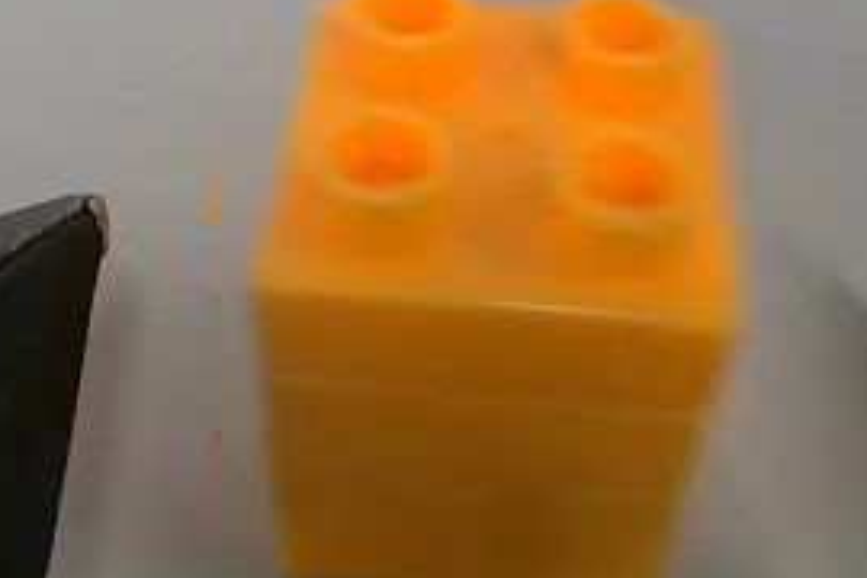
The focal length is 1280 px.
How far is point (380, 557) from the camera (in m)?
0.101
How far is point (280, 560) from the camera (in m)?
0.103
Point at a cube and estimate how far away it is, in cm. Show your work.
Pixel: (499, 287)
Endpoints: (254, 271), (737, 309)
Apparent size = √((737 - 254)² + (309 - 271)²) = 484 px
Actual size ≈ 3.1 cm
Depth = focal length × actual size / apparent size = 1280 × 3.1 / 484 = 8.2 cm
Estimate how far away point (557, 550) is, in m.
0.098
